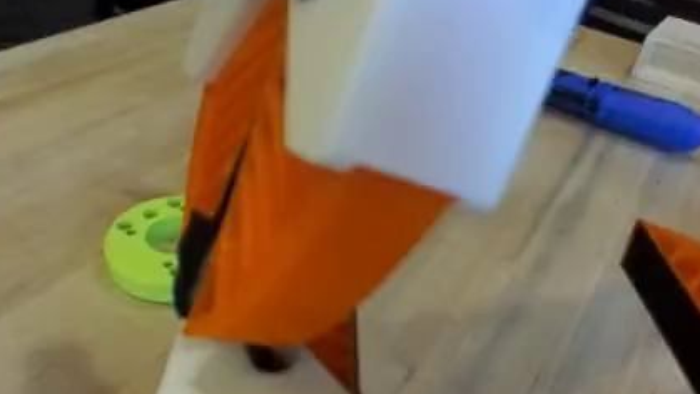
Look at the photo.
Looking at this photo, what's the depth of point [692, 157]? Tell me briefly.
Depth: 61.5 cm.

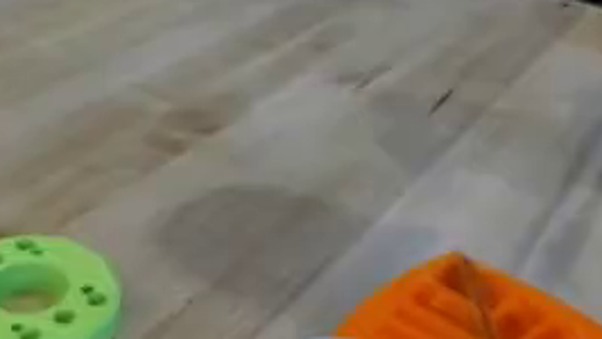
Looking at this photo, what's the depth of point [582, 93]? Tell me briefly.
Depth: 72.8 cm.

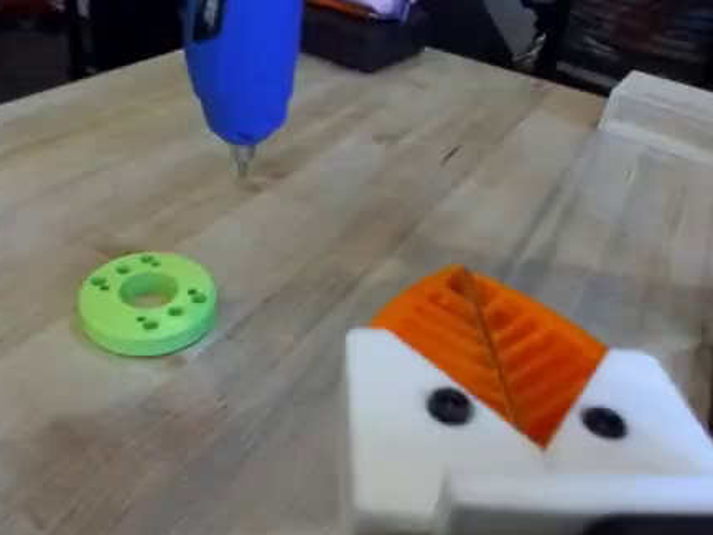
Looking at this photo, what's the depth of point [295, 120]? Tell me briefly.
Depth: 67.5 cm.

